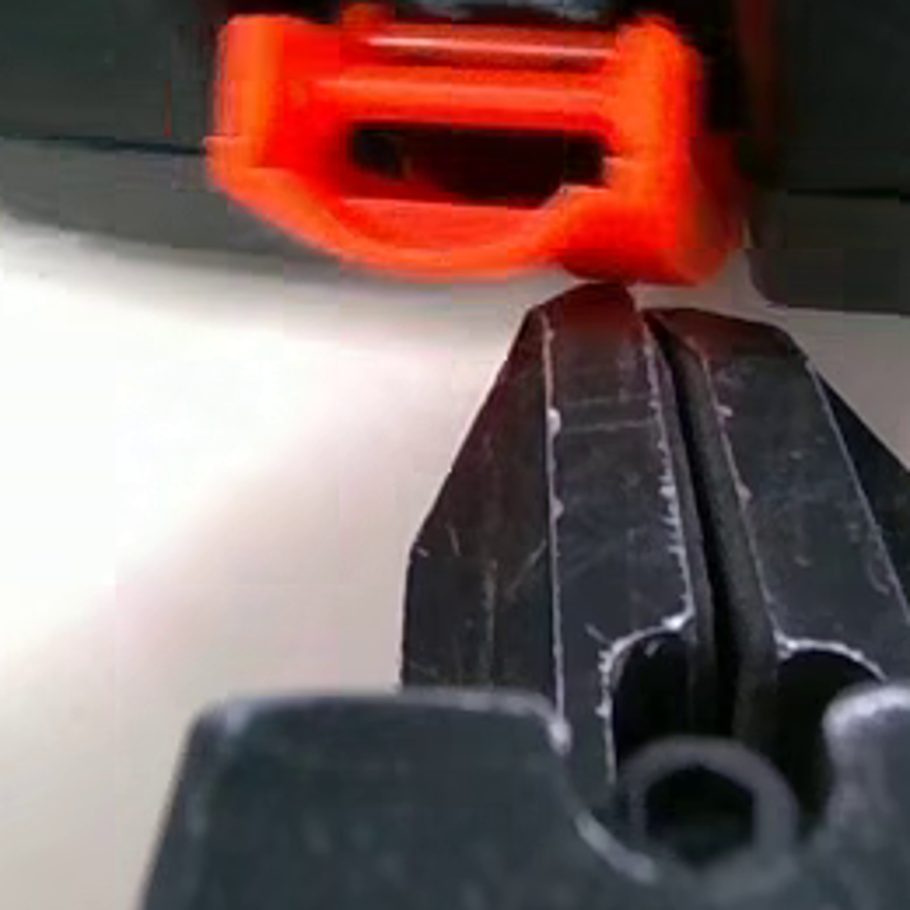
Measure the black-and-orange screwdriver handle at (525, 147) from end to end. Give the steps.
Physical span: about 3.2 cm
Endpoints: (216, 132), (726, 158)
Span in pixels = sqrt((726 - 216)^2 + (158 - 132)^2) = 511 px
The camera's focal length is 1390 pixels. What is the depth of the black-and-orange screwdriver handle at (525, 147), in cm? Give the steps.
Depth = focal length * physical span / span in pixels = 1390 * 3.2 / 511 = 8.7 cm
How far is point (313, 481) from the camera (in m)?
0.12
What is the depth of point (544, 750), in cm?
5.2
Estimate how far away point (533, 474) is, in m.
0.07
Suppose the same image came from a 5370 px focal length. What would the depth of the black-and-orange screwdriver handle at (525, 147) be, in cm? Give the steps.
Depth = focal length * physical span / span in pixels = 5370 * 3.2 / 511 = 33.6 cm
